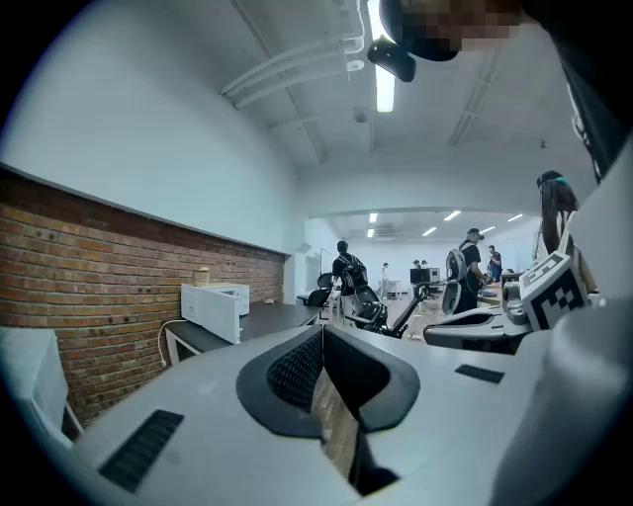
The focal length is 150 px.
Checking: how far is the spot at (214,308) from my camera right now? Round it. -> 68cm
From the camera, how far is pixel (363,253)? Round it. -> 472cm
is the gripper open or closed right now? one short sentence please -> the gripper looks closed, with its black fingers meeting at the tips.
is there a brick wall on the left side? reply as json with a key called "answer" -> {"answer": "yes"}
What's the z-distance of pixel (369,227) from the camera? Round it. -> 465cm
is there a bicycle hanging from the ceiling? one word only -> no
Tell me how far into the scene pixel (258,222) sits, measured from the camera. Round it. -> 159cm
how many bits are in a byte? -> eight bits
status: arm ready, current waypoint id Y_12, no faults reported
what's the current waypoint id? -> it's Y_12
